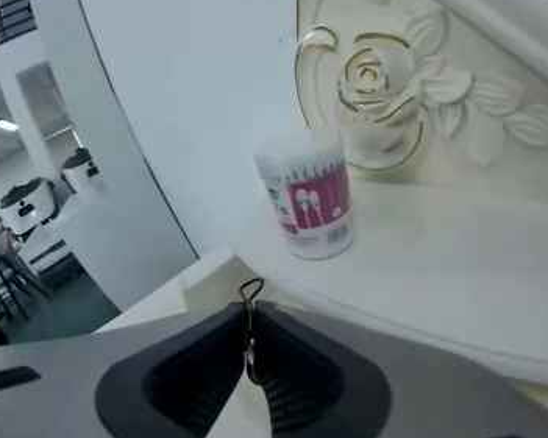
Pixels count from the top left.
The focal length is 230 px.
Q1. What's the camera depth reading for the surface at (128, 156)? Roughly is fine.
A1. 110cm

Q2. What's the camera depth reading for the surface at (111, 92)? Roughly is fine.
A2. 95cm

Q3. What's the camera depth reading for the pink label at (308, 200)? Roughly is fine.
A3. 14cm

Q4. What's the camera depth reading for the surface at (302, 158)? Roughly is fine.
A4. 12cm

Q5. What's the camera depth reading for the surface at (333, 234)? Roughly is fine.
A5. 15cm

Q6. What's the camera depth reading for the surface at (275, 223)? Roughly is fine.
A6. 22cm

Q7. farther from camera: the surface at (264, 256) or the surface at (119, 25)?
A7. the surface at (119, 25)

